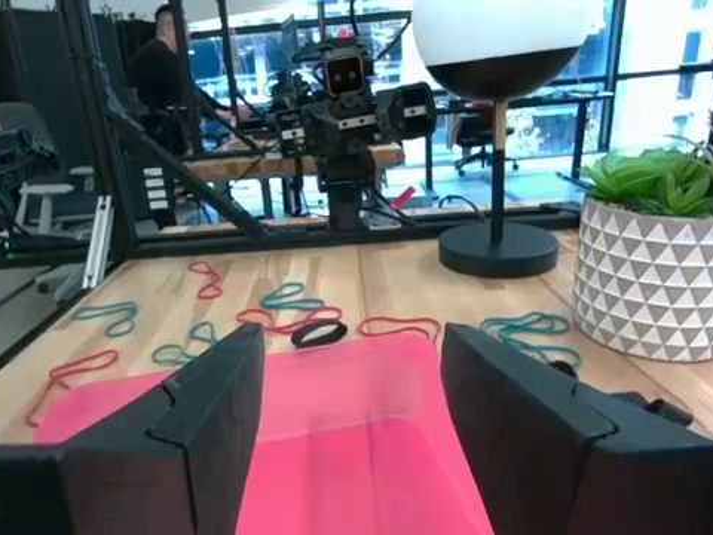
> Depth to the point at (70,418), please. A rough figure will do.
~29 cm.
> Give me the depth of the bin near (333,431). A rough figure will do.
~36 cm.
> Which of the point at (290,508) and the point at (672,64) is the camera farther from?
The point at (672,64).
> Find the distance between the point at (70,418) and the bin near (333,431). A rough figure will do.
~18 cm.
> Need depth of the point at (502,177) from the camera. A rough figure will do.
~62 cm.
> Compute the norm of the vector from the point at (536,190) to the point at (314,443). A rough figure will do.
~390 cm.
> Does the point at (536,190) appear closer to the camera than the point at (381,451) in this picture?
No.
